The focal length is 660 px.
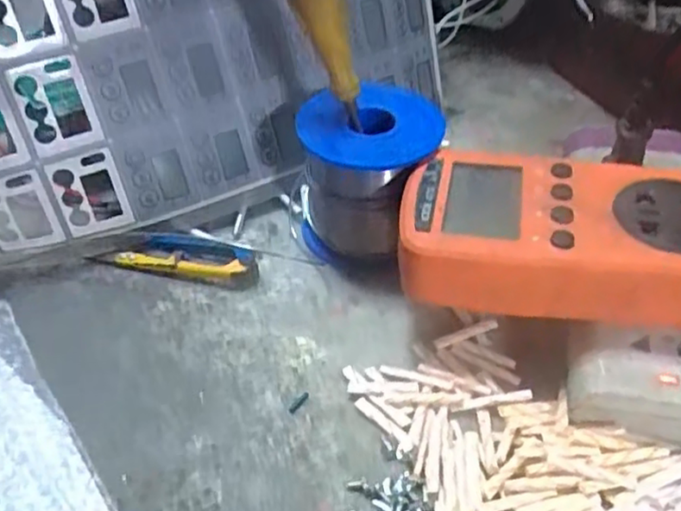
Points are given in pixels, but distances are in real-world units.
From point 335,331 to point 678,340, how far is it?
13.7cm

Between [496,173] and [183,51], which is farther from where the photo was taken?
[183,51]

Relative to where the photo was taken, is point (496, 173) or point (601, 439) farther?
point (496, 173)

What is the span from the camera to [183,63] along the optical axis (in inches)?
12.08

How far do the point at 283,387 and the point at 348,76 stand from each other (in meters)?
0.136

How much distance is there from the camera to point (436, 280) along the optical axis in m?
0.251

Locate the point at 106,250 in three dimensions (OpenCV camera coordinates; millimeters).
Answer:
(-113, -2, 320)

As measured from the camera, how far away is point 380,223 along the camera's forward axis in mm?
305

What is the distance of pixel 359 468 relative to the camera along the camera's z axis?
0.243 meters

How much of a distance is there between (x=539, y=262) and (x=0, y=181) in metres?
0.225

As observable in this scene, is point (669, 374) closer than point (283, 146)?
Yes

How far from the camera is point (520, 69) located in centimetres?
44.7

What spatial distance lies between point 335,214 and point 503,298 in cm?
9.0

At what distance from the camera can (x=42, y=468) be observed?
218mm

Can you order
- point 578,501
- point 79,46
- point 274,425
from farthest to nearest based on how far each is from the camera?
point 79,46, point 274,425, point 578,501

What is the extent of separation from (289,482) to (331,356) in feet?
0.193

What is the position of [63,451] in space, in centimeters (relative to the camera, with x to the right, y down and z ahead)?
(-9.3, 6.6, 22.1)

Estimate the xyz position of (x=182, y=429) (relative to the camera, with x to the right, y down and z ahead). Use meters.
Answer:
(-0.061, 0.067, 0.256)

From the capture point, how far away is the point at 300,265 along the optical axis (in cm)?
31.9

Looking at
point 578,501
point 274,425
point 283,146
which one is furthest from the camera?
point 283,146

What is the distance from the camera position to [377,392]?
264 mm

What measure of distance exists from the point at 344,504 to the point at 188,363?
91 mm

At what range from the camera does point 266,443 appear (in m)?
0.251
